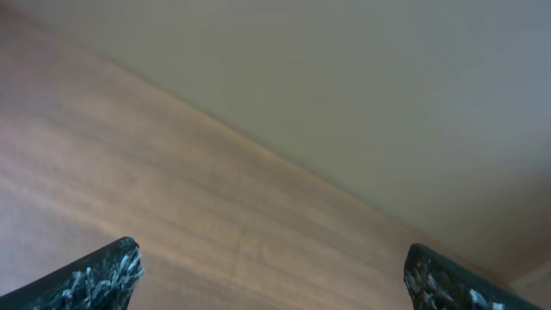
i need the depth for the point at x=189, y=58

Approx. 57.8 centimeters.

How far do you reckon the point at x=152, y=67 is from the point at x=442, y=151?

Approx. 69.7 centimeters.

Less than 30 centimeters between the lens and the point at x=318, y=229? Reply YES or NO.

NO.

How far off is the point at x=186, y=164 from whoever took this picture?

Approx. 46.2 centimeters.

